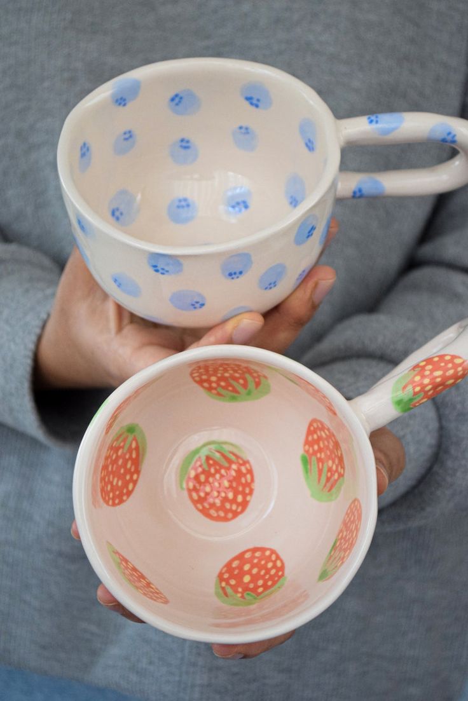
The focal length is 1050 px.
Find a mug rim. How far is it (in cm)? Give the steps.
Pixel: (152, 374)
Edges: (74, 496), (375, 483)
Size in pixels = sqrt((375 - 74)**2 + (496 - 483)**2) = 301 px
Real size ~ 10.5 cm
Distance from the camera = focal length * real size / size in pixels = 1050 * 10.5 / 301 = 36.6 cm
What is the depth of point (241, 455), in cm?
43.6
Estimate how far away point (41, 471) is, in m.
0.547
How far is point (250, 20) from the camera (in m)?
0.534
